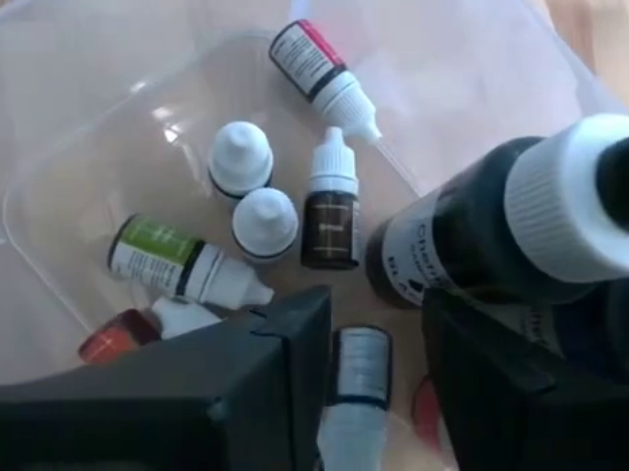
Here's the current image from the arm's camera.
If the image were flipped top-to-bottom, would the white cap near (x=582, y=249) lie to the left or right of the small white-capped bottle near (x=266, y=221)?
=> Right
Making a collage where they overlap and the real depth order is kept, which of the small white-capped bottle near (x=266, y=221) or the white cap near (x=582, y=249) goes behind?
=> The small white-capped bottle
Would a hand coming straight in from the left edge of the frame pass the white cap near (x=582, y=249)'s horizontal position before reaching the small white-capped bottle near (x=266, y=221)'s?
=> No
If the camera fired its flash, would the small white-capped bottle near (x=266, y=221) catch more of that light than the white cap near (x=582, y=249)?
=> No
